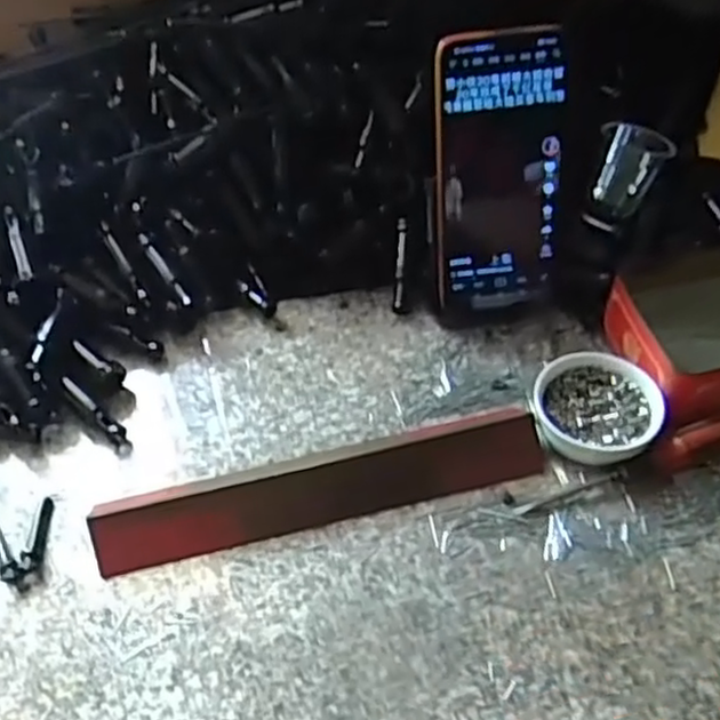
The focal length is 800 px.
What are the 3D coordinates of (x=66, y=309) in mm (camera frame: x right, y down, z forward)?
(-195, -33, 529)

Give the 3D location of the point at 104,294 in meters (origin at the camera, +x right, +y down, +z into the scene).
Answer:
(-0.175, -0.044, 0.546)

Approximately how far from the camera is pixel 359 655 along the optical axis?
15.87 inches

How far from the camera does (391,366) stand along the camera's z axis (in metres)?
0.539

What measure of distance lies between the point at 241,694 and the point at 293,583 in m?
0.065

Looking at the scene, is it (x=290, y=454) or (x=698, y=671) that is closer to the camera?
(x=698, y=671)

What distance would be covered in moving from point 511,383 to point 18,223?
0.347 m

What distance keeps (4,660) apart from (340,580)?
0.183 m

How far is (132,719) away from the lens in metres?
0.383

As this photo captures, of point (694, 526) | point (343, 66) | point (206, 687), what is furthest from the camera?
point (343, 66)

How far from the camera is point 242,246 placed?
0.588 metres

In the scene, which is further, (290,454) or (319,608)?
(290,454)

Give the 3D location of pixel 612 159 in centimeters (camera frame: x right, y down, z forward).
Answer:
(17.0, -13.4, 56.5)

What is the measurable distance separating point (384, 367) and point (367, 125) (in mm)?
175

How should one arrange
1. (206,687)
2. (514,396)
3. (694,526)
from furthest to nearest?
(514,396)
(694,526)
(206,687)

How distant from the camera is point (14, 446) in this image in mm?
498

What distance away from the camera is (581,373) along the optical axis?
50.4cm

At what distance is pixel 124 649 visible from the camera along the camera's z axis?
0.407 m

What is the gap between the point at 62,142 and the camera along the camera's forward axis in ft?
1.912

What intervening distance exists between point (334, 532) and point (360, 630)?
62 mm

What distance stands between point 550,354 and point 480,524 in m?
0.143

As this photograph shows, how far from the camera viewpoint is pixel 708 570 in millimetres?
433
